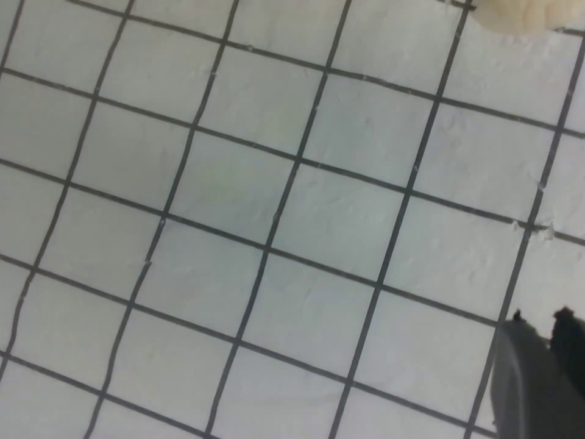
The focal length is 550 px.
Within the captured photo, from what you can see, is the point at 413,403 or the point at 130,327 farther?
the point at 130,327

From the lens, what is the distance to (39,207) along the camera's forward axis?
0.250m

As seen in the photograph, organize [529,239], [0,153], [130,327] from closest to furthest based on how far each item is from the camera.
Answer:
[529,239] < [130,327] < [0,153]

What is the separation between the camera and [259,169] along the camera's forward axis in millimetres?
232

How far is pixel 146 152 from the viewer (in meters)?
0.243

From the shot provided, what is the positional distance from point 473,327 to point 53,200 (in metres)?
0.185

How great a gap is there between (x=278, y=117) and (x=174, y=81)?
4.9cm

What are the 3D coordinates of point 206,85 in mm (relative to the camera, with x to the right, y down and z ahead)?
(-37, -58, 242)

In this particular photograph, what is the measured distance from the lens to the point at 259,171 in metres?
0.232

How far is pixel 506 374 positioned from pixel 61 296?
0.667 feet

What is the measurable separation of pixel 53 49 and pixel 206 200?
0.101 metres

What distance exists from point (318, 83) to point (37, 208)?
0.134 metres

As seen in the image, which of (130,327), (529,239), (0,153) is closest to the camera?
(529,239)

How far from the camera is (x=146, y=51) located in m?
0.249

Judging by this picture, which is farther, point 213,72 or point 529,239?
point 213,72

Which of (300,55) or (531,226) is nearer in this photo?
(531,226)

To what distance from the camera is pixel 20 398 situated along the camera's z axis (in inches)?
9.48

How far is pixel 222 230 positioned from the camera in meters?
0.232

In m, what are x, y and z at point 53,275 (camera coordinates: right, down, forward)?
(-0.102, 0.024, 0.245)

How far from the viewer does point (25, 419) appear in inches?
9.41

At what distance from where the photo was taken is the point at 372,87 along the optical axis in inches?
8.92

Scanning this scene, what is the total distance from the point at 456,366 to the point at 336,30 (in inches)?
5.68

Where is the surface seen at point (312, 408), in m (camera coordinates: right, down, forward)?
(0.008, 0.074, 0.215)
